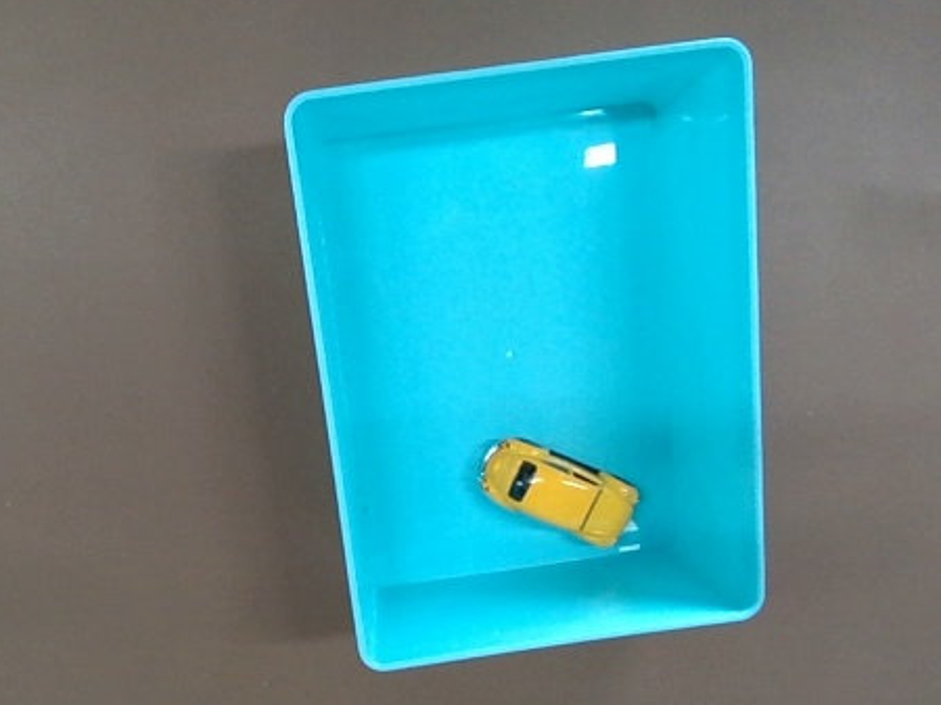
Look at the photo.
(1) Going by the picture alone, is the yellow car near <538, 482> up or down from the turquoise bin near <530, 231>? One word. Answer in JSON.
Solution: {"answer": "down"}
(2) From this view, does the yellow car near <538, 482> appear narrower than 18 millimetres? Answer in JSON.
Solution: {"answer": false}
